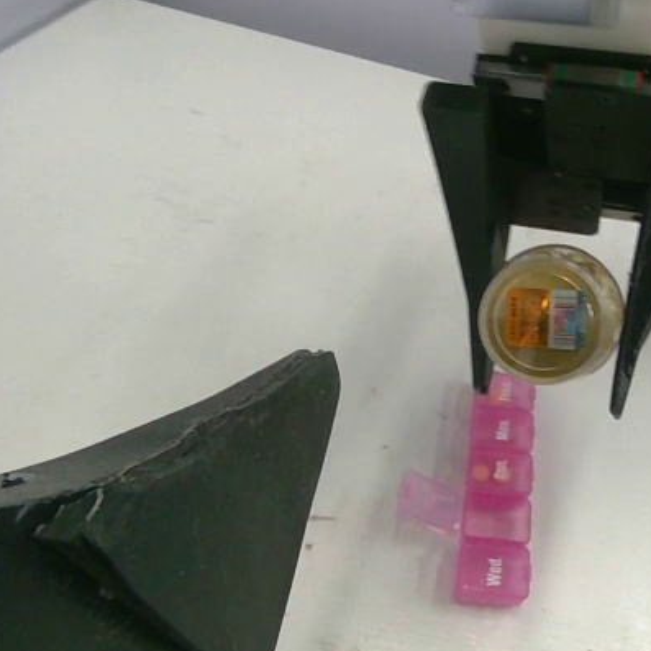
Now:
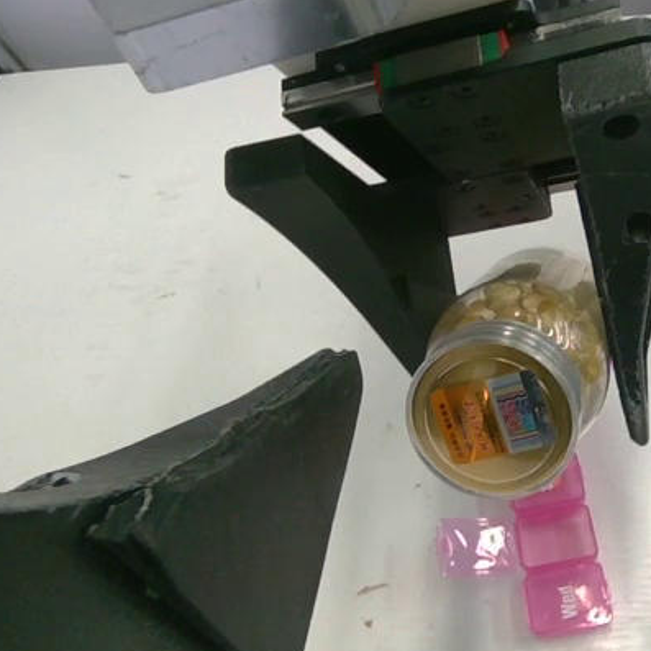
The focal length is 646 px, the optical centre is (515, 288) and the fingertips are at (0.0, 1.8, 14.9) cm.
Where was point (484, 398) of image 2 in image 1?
[546, 302]
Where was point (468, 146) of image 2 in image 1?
[578, 144]
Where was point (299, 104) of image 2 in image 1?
[485, 72]
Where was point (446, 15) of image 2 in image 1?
[608, 50]
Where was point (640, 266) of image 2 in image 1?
out of view
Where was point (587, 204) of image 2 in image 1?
[650, 206]
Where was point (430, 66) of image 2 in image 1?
[587, 76]
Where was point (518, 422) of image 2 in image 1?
[564, 326]
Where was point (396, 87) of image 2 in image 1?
[561, 80]
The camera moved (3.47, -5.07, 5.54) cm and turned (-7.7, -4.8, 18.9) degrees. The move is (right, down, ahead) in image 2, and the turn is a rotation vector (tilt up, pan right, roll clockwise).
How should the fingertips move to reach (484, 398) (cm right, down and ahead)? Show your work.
Match in image 1: (546, 302)
Lens distortion: small
Without the rotation = (546, 302) rotated by (7.7, 4.8, -18.9) degrees = (589, 196)
Shift in y = 196 - 398 = -202 px
Pixels from centre = 196 - 288 = -92 px
Depth = (focal length * move down - pixels from centre * move ahead) / shift = (646 * (-5.07) - (-92) * 5.54) / (-202) = (-3275.22 - (-509.68)) / (-202) = -2765.54 / (-202) = 13.7 cm
Right of the camera = (x - centre x) * depth / focal length = (484 - 515) * 13.7 / 646 = -0.7 cm
Down from the camera = (y - centre y) * depth / focal length = (398 - 288) * 13.7 / 646 = 2.3 cm
From the fingertips = (right, down, depth) - fingertips = (-0.7, 2.3, 13.7) - (0.0, 1.8, 14.9) = (-0.7, 0.5, -1.2) cm
Between the fingers? yes
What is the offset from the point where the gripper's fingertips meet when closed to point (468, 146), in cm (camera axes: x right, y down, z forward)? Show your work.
Match in image 1: (578, 144)
Lens distortion: small
Without the rotation = (578, 144) rotated by (7.7, 4.8, -18.9) degrees = (569, 27)
Shift in y = 27 - 146 = -119 px
Pixels from centre = 27 - 288 = -261 px
Depth = (focal length * move down - pixels from centre * move ahead) / shift = (646 * (-5.07) - (-261) * 5.54) / (-119) = (-3275.22 - (-1445.94)) / (-119) = -1829.28 / (-119) = 15.4 cm
Right of the camera = (x - centre x) * depth / focal length = (468 - 515) * 15.4 / 646 = -1.1 cm
Down from the camera = (y - centre y) * depth / focal length = (146 - 288) * 15.4 / 646 = -3.4 cm
From the fingertips = (right, down, depth) - fingertips = (-1.1, -3.4, 15.4) - (0.0, 1.8, 14.9) = (-1.1, -5.2, 0.5) cm
Between the fingers? no
